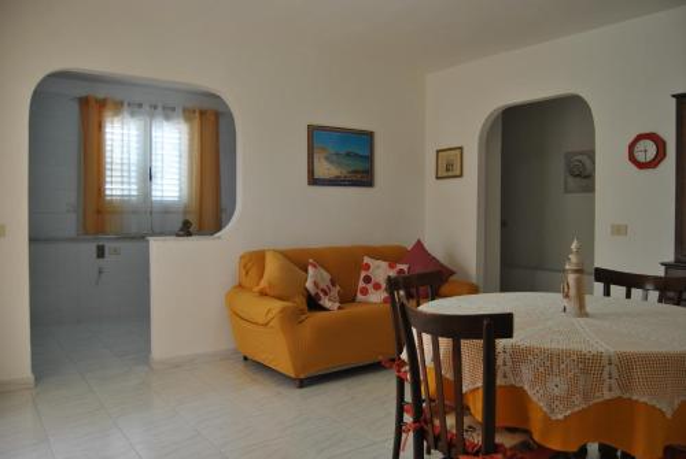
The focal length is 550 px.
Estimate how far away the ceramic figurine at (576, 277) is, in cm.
218.9
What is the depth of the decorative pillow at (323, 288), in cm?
423.8
